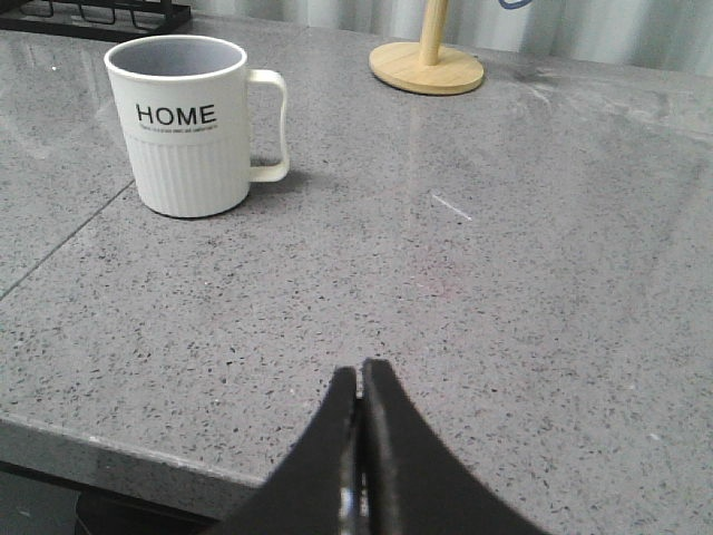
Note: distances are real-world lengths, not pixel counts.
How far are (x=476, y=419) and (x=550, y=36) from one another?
62.2 centimetres

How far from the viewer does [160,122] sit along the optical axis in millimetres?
318

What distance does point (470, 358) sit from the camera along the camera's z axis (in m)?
0.282

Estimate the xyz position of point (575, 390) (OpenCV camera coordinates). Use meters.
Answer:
(0.109, 0.067, 0.270)

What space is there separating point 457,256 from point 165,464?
208mm

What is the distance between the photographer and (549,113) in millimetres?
550

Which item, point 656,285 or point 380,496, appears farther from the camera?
point 656,285

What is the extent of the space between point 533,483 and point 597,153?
1.123 ft

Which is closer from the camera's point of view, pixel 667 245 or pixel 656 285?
pixel 656 285

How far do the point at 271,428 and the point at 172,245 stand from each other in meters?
0.148

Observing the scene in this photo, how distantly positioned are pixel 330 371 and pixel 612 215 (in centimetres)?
25.6

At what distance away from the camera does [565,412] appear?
0.260 metres

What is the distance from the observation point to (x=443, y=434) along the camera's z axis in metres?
0.246

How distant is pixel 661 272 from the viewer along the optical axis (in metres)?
0.352

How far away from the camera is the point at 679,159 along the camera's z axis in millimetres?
484

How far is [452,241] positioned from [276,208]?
122mm

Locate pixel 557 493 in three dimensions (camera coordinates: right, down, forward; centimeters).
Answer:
(8.4, 9.8, 22.7)

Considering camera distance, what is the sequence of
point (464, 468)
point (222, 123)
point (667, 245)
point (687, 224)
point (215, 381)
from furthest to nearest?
point (687, 224)
point (667, 245)
point (222, 123)
point (215, 381)
point (464, 468)

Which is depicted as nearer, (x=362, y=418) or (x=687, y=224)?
(x=362, y=418)

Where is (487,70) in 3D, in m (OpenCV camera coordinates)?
(0.155, -0.212, 0.638)

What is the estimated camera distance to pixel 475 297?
0.321 meters

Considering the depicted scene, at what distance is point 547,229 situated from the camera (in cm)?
38.3

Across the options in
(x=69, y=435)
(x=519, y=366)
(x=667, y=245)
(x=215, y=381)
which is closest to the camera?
(x=69, y=435)
